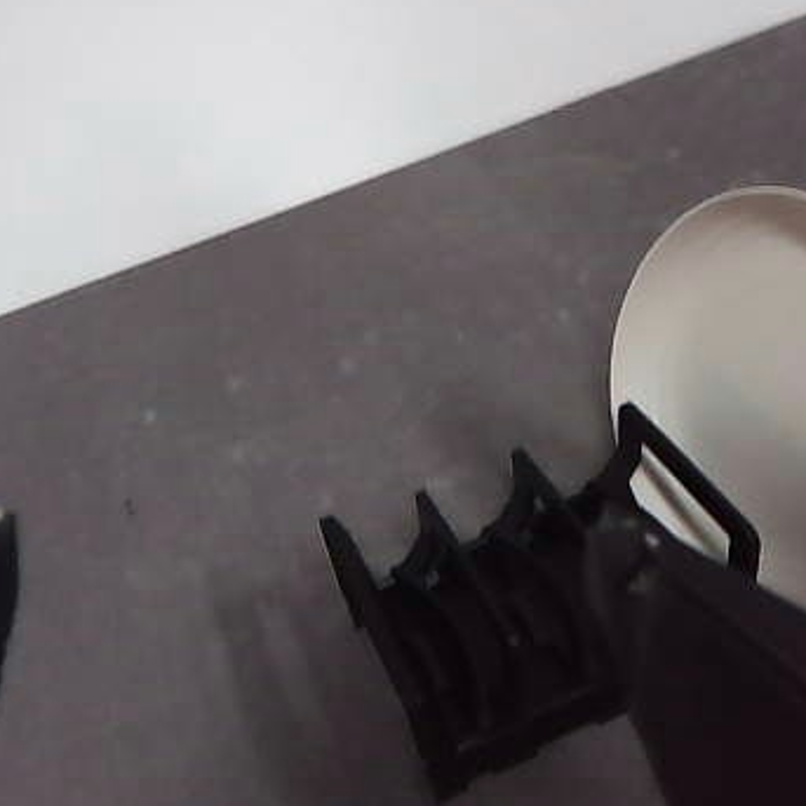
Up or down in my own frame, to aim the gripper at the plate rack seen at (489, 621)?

down

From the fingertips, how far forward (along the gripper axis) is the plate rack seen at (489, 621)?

33.2 centimetres

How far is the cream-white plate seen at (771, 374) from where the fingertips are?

44.2 centimetres

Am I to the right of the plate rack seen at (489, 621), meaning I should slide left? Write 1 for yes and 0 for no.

0

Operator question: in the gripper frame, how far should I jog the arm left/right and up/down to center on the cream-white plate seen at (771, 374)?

right by 22.3 centimetres; down by 12.9 centimetres

